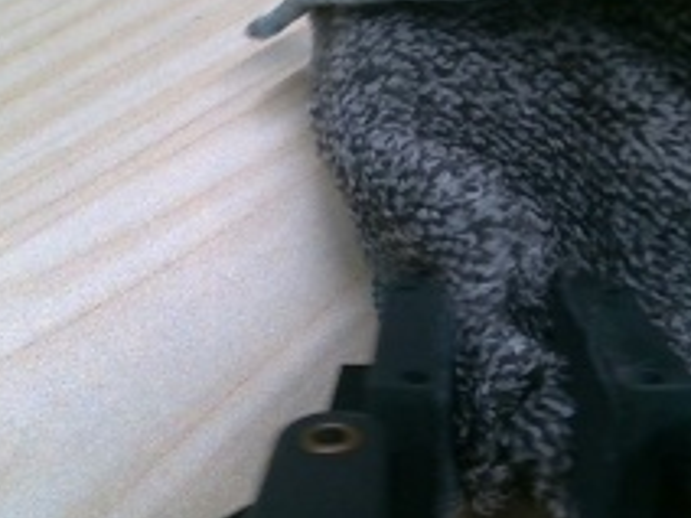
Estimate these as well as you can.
### Does the surface at x=210, y=47 sit beyond the 0.2 metres mark from the camera?
No

### Quick one: the surface at x=242, y=112 or the surface at x=617, y=148, which is farther out from the camera?
The surface at x=242, y=112

### distance from camera to the surface at x=288, y=369 (m)?
0.115 metres

